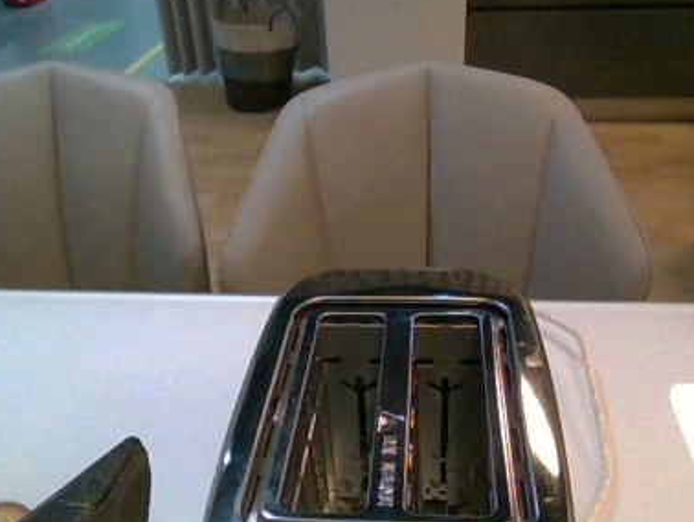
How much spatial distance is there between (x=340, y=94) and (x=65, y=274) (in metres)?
0.47

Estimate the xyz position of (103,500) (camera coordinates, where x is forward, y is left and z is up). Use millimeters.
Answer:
(84, 28, -28)

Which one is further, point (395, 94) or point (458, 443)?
point (395, 94)

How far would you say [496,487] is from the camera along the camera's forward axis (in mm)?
300

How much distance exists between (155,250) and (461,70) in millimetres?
448

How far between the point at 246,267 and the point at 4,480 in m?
0.35

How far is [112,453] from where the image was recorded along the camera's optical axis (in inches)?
3.72

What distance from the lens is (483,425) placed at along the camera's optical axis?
0.34 meters

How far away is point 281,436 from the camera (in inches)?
13.26

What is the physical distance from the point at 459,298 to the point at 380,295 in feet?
0.15

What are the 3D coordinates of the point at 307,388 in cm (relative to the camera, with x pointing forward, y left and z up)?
(37.2, 2.0, -6.5)

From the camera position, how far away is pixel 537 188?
0.90m

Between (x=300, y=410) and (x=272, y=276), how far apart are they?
514mm

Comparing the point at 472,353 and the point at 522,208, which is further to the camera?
the point at 522,208

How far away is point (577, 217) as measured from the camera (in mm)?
859

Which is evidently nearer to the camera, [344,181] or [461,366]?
[461,366]

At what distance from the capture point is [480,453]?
336 millimetres

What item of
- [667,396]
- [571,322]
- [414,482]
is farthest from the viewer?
[571,322]

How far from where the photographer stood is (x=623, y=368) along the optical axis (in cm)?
65.7

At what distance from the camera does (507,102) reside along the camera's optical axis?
89.2cm

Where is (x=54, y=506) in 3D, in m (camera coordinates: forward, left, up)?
(0.084, 0.033, -0.028)

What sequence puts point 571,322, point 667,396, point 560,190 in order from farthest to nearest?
point 560,190 → point 571,322 → point 667,396

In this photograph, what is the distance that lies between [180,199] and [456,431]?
1.872 feet
